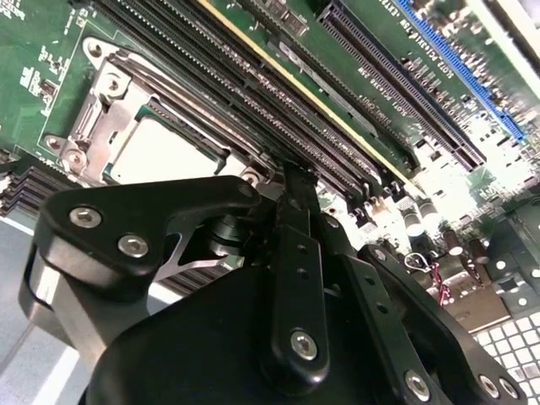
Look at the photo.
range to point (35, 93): 14cm.
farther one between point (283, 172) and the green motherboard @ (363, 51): Point (283, 172).
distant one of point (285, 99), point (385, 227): Point (385, 227).
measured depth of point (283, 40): 11cm.
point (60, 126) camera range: 15cm.
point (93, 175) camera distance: 16cm.
